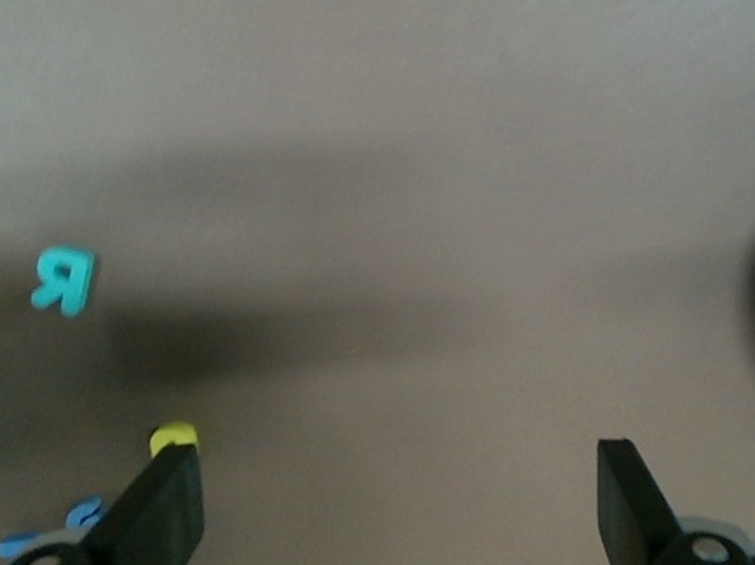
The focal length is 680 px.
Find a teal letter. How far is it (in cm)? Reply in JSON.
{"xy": [63, 264], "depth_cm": 35.5}
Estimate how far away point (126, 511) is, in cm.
11.9
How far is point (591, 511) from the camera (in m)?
0.39
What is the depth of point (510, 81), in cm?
33.8
